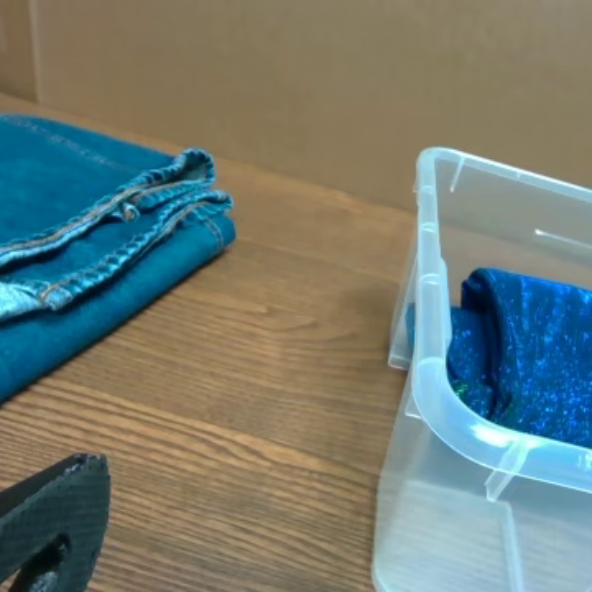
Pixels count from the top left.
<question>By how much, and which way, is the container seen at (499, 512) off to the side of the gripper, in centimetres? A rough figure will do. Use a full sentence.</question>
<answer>The lateral shift required before the jaws line up with the container seen at (499, 512) is 5 cm to the right.</answer>
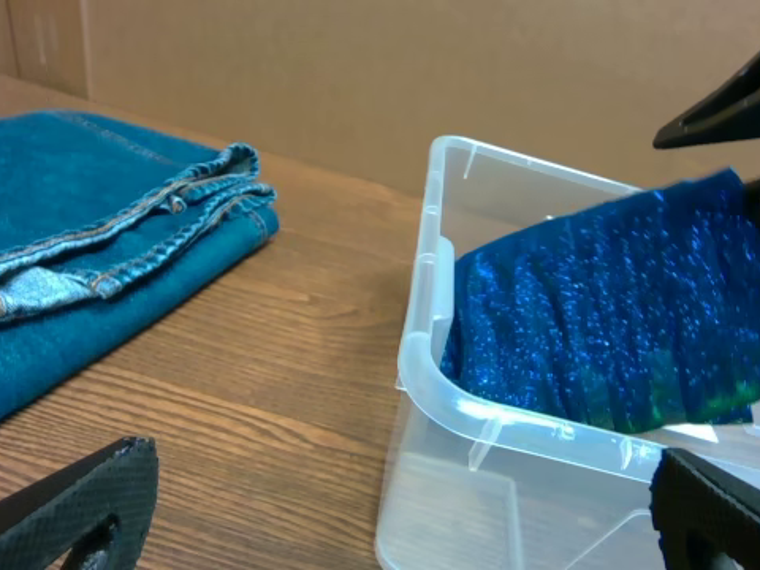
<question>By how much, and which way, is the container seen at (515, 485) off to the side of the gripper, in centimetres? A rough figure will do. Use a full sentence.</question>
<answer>The lateral shift required before the jaws line up with the container seen at (515, 485) is 4 cm to the right.</answer>
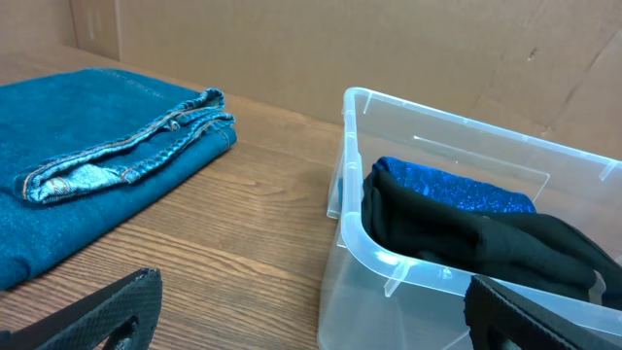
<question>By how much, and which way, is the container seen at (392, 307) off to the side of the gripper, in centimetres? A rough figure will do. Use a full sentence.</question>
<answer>The lateral shift required before the jaws line up with the container seen at (392, 307) is 5 cm to the right.</answer>
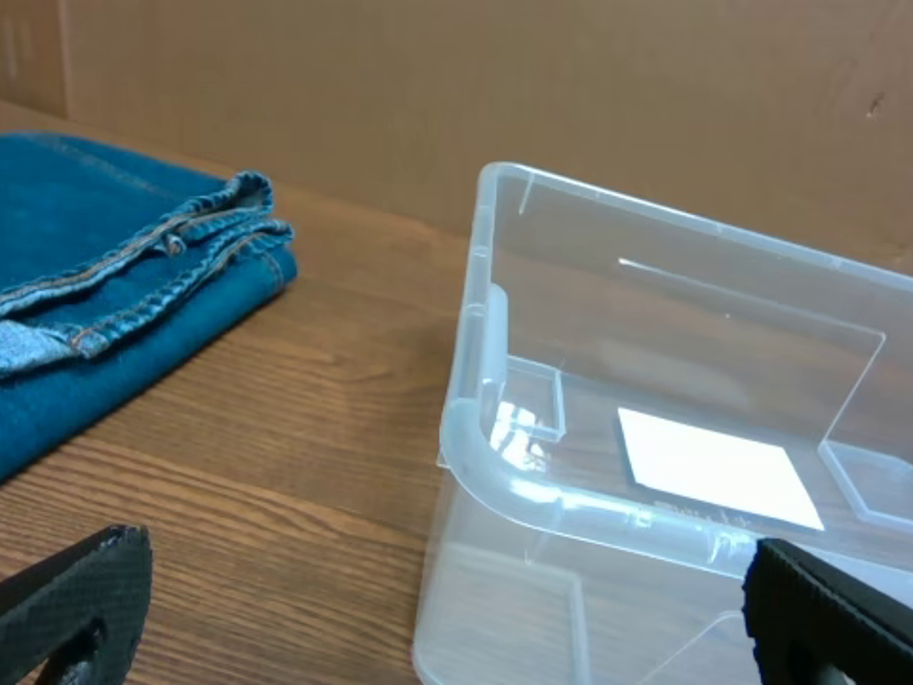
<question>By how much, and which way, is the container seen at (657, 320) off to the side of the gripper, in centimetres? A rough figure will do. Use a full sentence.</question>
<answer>The lateral shift required before the jaws line up with the container seen at (657, 320) is 14 cm to the right.</answer>
